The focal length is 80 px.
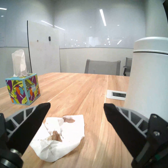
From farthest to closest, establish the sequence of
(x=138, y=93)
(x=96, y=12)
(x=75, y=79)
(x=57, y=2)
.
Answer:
(x=57, y=2) > (x=96, y=12) > (x=75, y=79) > (x=138, y=93)

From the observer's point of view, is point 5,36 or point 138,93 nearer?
point 138,93

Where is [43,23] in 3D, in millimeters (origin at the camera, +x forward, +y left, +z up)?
(2212, 1255, 1929)

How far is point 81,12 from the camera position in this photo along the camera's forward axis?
233.0cm

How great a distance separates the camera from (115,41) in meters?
2.37

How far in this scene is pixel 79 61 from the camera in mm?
2864

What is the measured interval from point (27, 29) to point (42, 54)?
2.355ft

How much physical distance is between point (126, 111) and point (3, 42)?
2.26m

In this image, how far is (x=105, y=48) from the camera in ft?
8.21

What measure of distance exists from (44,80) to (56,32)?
246.6cm

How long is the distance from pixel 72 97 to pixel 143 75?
0.34m

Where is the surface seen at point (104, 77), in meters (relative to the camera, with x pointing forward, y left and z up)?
(0.875, -0.216, 0.070)

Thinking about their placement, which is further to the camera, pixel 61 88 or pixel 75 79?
pixel 75 79

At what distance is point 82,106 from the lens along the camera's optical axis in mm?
369

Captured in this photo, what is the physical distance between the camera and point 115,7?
2025mm

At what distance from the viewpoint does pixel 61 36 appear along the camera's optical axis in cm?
276.6

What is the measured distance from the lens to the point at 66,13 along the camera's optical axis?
2.45m

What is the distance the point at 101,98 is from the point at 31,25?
225.2 centimetres

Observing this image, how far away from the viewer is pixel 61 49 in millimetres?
2928

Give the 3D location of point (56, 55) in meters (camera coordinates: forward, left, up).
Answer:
(2.692, 0.921, 0.980)

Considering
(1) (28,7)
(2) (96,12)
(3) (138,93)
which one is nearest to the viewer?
(3) (138,93)

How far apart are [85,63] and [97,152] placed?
2789mm

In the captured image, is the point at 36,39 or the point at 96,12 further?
the point at 96,12
